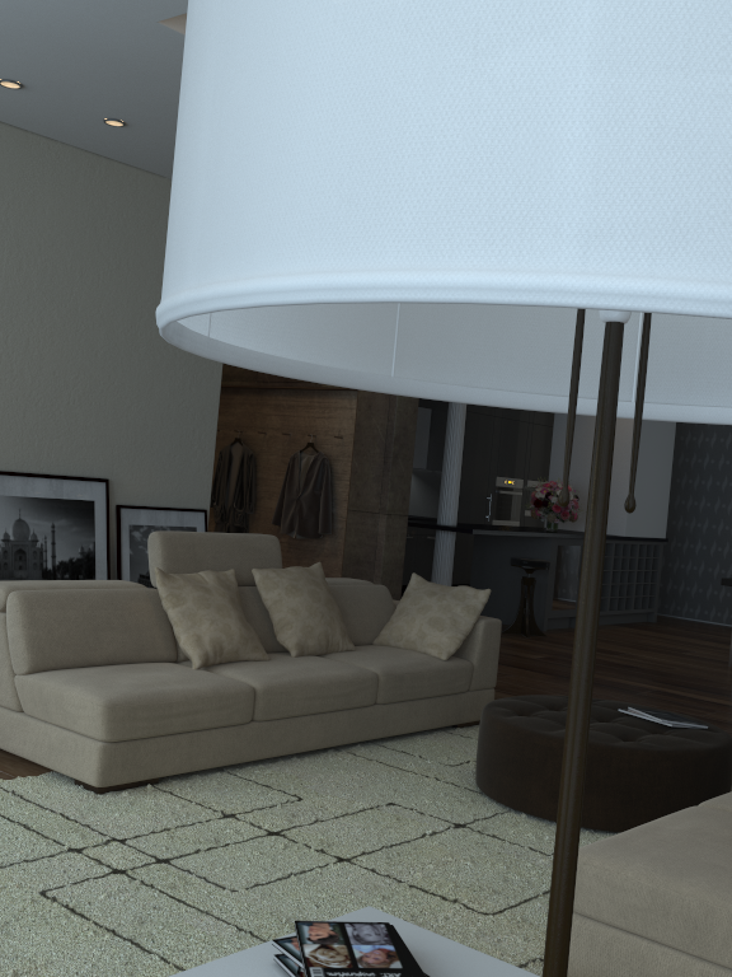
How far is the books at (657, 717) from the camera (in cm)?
480.7
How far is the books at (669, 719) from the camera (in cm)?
481.4
